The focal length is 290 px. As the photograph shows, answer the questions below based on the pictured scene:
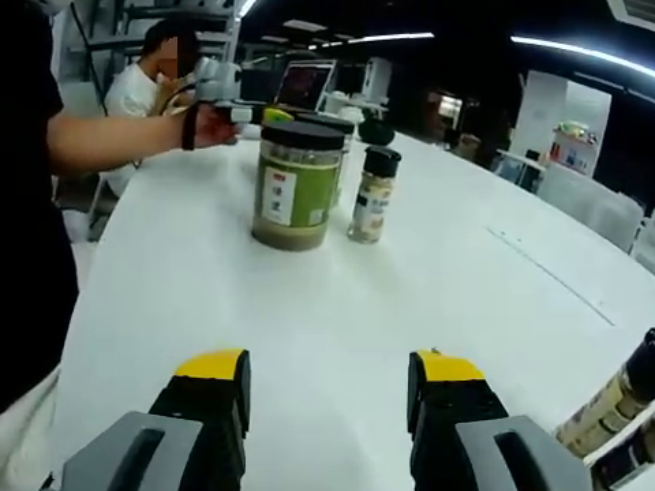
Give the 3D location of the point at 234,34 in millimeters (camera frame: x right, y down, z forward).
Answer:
(-729, -1599, 1681)

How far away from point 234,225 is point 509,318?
1.058 ft

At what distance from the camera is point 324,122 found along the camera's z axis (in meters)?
0.341

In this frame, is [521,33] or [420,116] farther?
[420,116]

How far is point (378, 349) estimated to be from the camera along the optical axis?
205mm

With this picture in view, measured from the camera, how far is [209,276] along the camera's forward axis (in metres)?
0.239

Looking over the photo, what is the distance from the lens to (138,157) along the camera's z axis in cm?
38.8

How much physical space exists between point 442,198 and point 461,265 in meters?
0.266

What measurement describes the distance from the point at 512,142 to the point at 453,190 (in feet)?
16.817

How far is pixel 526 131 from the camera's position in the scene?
4.002 meters

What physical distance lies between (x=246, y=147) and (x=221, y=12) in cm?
326.3

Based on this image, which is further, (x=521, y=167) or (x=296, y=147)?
(x=521, y=167)

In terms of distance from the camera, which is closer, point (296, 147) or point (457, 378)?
point (457, 378)

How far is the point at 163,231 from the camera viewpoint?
278mm

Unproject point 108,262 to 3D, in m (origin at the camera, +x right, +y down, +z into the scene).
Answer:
(-0.205, 0.022, 0.212)

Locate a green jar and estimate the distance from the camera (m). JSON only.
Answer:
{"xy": [294, 183], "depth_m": 0.256}

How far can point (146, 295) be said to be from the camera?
0.198m

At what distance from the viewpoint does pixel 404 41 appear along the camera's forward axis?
4381 millimetres
